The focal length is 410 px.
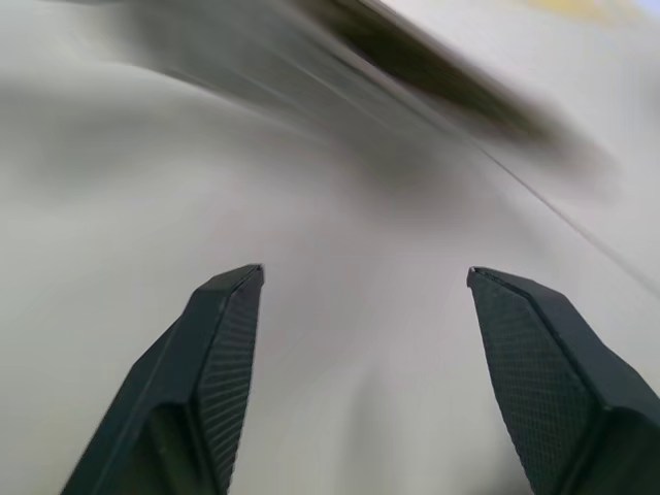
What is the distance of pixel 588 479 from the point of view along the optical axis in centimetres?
6.0

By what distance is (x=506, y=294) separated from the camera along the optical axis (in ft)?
0.274

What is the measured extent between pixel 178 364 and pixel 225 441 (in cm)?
1.7

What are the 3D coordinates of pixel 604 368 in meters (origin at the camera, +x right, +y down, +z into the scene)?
(0.042, 0.018, 0.061)

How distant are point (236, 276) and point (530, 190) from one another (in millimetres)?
236

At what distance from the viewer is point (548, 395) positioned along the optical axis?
6.7 centimetres

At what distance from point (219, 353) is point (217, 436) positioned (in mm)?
13

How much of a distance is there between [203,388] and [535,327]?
2.22 inches

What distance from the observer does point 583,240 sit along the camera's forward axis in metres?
0.247

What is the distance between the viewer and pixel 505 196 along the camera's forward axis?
253 mm

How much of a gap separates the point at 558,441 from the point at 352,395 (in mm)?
93

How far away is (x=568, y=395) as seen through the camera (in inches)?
2.44

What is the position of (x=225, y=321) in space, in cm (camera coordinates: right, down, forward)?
(-1.7, 1.3, 7.0)

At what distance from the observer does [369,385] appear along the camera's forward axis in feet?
0.499

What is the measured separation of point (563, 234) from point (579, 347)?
0.696ft

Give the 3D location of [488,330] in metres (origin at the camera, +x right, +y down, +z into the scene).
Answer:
(0.037, 0.019, 0.093)

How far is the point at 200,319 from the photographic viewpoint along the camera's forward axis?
70mm

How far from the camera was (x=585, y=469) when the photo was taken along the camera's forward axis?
0.060m
